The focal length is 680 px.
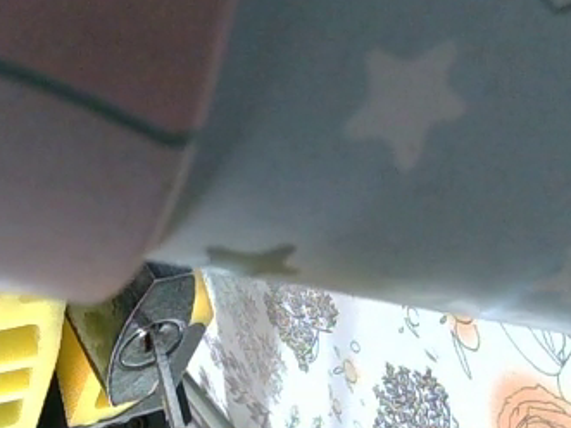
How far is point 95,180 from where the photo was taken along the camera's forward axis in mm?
43

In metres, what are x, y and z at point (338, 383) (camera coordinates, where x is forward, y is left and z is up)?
(0.269, -0.020, -0.067)

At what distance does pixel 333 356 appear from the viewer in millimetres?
268

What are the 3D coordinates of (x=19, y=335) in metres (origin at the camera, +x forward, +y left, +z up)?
(0.115, 0.047, -0.022)

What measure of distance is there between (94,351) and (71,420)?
1.32 inches

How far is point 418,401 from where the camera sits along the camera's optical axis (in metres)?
0.217

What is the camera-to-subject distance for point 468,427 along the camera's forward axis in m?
0.196

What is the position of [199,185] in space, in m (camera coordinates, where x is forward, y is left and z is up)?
(0.046, 0.006, 0.002)

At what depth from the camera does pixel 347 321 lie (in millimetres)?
250

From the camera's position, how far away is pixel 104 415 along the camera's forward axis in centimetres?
14.4

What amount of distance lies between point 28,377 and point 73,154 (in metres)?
0.096

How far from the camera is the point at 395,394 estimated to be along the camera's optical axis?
0.749 ft

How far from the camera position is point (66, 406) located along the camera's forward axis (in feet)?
0.465

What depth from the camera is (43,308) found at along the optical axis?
11.0cm
